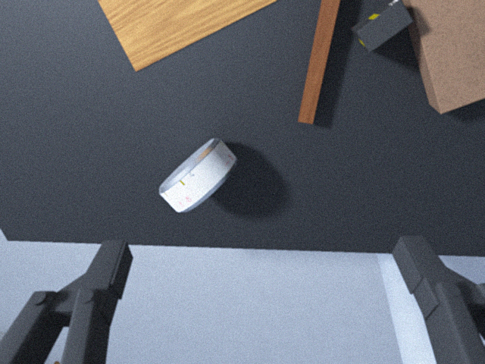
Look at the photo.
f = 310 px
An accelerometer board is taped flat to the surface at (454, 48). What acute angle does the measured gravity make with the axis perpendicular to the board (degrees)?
roughly 0°
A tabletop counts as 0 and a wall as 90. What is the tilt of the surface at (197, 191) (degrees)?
roughly 18°
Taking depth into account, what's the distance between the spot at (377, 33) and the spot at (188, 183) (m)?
roughly 0.196 m
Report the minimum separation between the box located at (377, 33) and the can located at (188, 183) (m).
roughly 0.152 m
